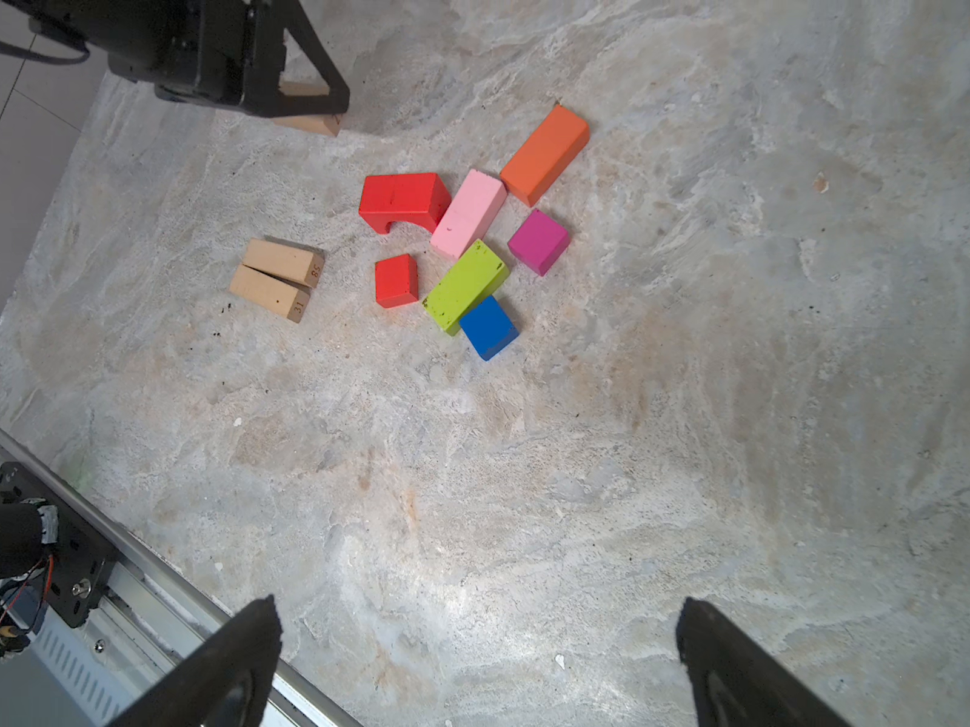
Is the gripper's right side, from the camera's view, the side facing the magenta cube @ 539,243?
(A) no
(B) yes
B
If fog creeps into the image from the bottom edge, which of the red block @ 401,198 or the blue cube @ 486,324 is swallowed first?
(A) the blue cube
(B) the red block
A
